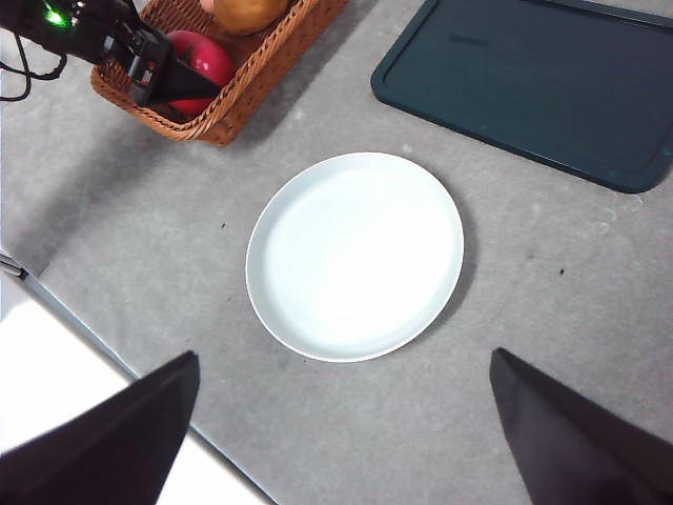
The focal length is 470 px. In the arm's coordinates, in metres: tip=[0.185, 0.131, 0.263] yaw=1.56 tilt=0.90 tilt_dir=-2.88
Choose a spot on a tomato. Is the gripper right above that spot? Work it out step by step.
Tomato: at (206, 58)
Going straight down, the gripper lands at: (458, 450)
Gap right in the picture ≈ -0.190 m
Gap up in the picture ≈ 0.344 m
Picture right, in the arm's axes = (cos(yaw), sin(yaw)) = (cos(1.56), sin(1.56)) = (0.011, 1.000)
Picture up, in the arm's axes = (-sin(yaw), cos(yaw)) = (-1.000, 0.011)
Move = gap right * picture right + gap up * picture up = -0.190 * (0.011, 1.000) + 0.344 * (-1.000, 0.011) = (-0.346, -0.186) m
New position = tip + move = (0.185, 0.131) + (-0.346, -0.186) = (-0.161, -0.055) m
Distance to move = sqrt((-0.346)^2 + (-0.186)^2) = 0.393 m
Lined up (within 0.02 m)? 0.393 >= 0.02, so no
